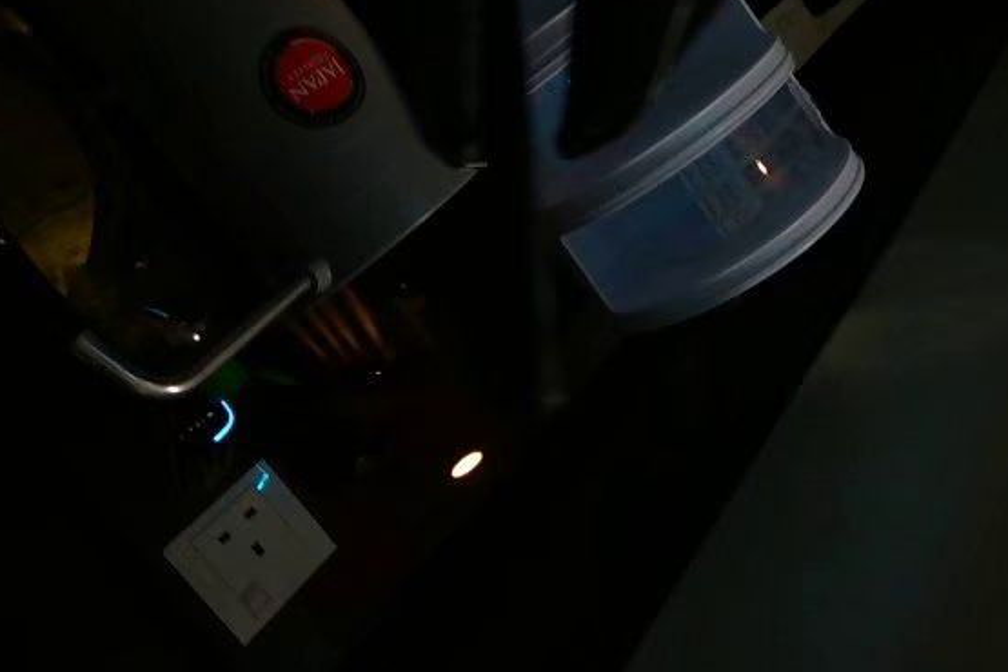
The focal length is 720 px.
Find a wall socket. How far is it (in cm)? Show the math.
Pixel: (255, 547)
Edges: (211, 507), (291, 594)
Apparent span = sqrt((291 - 211)^2 + (594 - 507)^2) = 118 px
Actual span: about 7.8 cm
Distance from the camera = focal length * actual span / apparent span = 720 * 7.8 / 118 = 47.6 cm
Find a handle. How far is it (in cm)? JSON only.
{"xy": [315, 280], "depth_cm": 32.5}
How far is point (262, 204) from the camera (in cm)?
33.0
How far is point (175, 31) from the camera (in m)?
0.316
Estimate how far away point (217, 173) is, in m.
0.333
